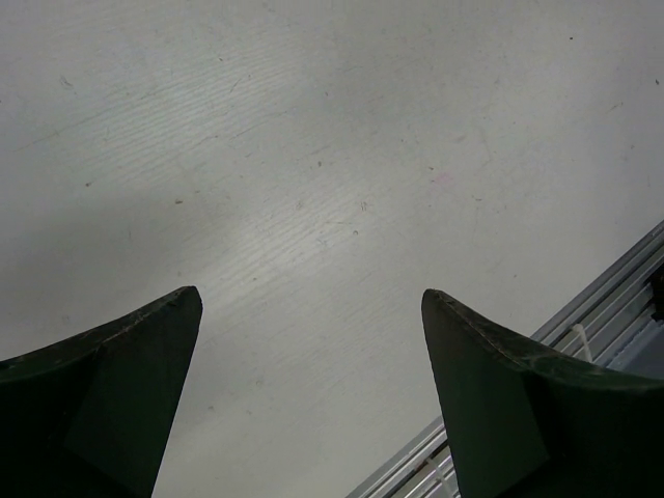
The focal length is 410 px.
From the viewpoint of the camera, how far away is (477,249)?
0.350 m

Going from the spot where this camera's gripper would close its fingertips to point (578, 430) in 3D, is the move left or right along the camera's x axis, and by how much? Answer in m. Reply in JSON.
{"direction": "right", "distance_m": 0.042}

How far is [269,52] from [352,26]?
2.50 inches

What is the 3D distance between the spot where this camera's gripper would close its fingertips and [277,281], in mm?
130

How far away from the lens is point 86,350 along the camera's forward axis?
0.288 ft

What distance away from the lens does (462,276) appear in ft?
1.139

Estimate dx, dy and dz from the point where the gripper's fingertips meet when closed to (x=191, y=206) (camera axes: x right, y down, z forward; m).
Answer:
(-0.075, -0.044, 0.096)

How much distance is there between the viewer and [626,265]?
451mm

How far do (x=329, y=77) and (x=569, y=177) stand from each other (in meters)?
0.263

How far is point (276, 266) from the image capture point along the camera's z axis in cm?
27.4

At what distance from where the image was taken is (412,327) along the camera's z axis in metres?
0.332

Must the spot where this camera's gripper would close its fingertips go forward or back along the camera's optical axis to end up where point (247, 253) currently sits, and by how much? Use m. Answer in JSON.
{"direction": "forward", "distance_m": 0.115}

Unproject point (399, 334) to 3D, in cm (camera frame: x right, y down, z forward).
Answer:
(6.1, 6.6, 32.7)

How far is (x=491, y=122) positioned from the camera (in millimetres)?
336

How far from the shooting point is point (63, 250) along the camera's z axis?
220 mm

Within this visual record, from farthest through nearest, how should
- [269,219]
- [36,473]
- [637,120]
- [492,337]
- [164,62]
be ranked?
[637,120] > [269,219] > [164,62] > [492,337] > [36,473]

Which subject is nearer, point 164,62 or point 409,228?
point 164,62

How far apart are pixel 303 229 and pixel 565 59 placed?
0.961 feet

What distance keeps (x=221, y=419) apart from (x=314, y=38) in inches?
10.20

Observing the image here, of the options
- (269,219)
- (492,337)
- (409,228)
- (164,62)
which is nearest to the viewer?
(492,337)

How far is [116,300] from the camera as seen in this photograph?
23.4cm

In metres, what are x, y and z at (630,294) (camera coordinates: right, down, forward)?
(0.352, 0.047, 0.464)

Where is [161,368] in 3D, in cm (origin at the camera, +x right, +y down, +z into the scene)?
(-4.7, 3.3, 11.7)

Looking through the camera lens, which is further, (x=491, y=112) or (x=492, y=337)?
(x=491, y=112)

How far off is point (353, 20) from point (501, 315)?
0.915ft

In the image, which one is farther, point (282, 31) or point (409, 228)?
point (409, 228)

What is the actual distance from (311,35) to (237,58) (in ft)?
0.174
